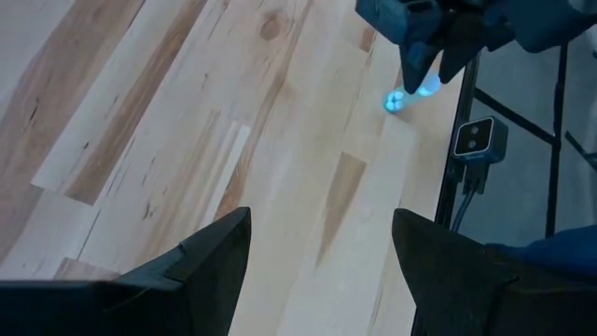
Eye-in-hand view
**Question:** How far into the scene is the spot at pixel x=125, y=182, counting from the camera?
**Answer:** 24.4 centimeters

**Question:** How far into the scene is the spot at pixel x=270, y=41, counting from the camera?
**Answer:** 31.0 centimeters

**Question:** How far into the scene is the spot at pixel x=264, y=232, counting from the camera?
**Answer:** 27.5 centimeters

**Question:** How far into the scene is the spot at pixel x=358, y=124, counting from the camera?
**Answer:** 33.0 centimeters

**Question:** How far into the scene is the spot at pixel x=110, y=133, counting from the camera?
**Answer:** 24.6 centimeters

